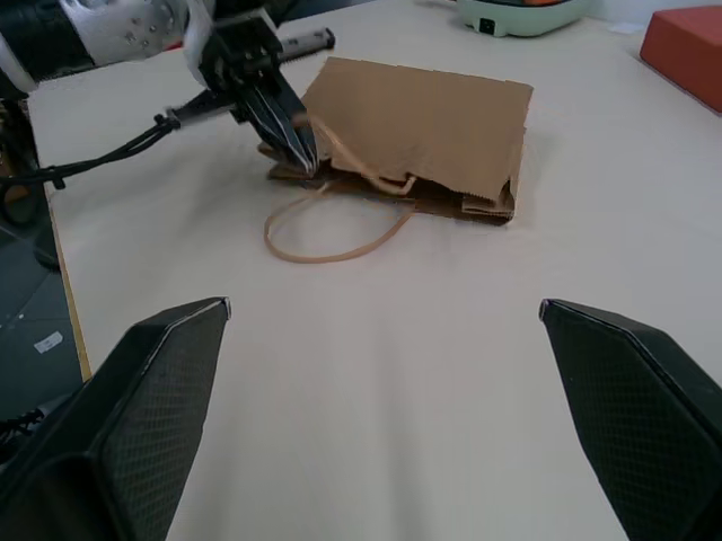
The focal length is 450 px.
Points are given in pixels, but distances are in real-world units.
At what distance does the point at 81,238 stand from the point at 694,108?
1.792ft

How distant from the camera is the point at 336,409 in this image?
0.218 meters

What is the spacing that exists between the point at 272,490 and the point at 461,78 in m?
0.323

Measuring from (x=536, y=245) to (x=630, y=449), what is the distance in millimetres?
241

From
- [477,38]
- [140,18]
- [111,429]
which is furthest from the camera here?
[477,38]

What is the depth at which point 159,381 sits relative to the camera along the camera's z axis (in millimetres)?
66

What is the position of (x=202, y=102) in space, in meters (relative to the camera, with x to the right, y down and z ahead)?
(-0.103, -0.114, 0.301)

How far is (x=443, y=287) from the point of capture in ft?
0.894

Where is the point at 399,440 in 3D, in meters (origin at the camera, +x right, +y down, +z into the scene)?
(0.021, 0.078, 0.204)

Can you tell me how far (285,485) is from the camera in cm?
19.4

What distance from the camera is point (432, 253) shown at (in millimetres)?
297

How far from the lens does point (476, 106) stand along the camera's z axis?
338 millimetres

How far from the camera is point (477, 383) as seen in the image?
22.2 centimetres

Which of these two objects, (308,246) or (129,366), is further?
(308,246)

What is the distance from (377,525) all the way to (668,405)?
0.490ft

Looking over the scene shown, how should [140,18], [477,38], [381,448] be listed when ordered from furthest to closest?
[477,38], [140,18], [381,448]

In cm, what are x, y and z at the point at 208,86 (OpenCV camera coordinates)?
(-9.6, -12.1, 29.1)

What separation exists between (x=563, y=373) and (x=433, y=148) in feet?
0.833

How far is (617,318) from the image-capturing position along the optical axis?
3.14 inches

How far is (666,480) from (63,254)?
0.364m

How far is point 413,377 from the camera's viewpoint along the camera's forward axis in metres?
0.228

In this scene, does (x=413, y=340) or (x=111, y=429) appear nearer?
(x=111, y=429)

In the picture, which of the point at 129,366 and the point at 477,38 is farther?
the point at 477,38
